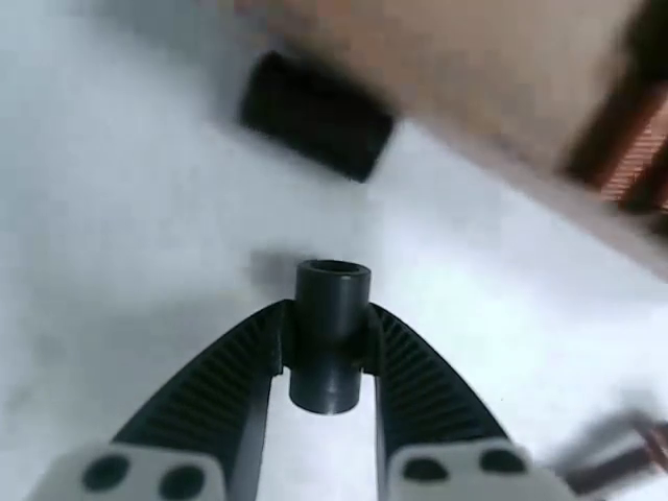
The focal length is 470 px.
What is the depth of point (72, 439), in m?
0.150
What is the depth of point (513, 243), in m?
0.129
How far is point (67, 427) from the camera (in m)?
0.149
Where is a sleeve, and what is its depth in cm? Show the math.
Pixel: (331, 334)
Opposite edges: (326, 414), (335, 261)
Span in the image = sqrt((335 - 326)^2 + (414 - 261)^2) = 153 px
Real span ≈ 4.0 cm
Depth = focal length * real span / span in the image = 470 * 4.0 / 153 = 12.3 cm
